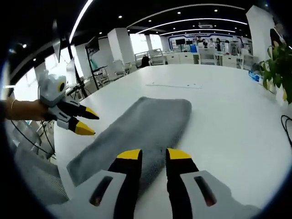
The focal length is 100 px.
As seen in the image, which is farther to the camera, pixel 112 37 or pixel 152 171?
pixel 112 37

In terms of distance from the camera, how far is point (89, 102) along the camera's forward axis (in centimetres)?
52.5

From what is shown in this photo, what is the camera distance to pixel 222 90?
1.062ft

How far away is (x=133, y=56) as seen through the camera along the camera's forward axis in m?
4.436

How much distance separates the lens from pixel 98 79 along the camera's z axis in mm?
2045

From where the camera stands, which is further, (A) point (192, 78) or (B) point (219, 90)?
(A) point (192, 78)

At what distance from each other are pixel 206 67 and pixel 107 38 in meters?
5.589

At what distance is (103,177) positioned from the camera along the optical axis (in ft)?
0.159

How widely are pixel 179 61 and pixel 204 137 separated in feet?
8.945

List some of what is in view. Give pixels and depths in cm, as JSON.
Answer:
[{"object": "towel", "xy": [141, 133], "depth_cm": 22.2}]

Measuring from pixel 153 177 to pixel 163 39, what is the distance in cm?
773.2

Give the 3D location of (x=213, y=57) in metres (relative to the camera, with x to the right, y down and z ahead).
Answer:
(1.633, -1.286, 1.918)

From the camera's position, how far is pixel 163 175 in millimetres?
137

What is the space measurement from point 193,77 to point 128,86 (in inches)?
15.49

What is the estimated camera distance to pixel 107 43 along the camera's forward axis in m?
4.049

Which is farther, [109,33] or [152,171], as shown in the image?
[109,33]

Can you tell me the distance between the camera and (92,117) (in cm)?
24.1

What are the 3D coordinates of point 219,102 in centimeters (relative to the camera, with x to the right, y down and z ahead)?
(22.9, -1.3, 26.4)
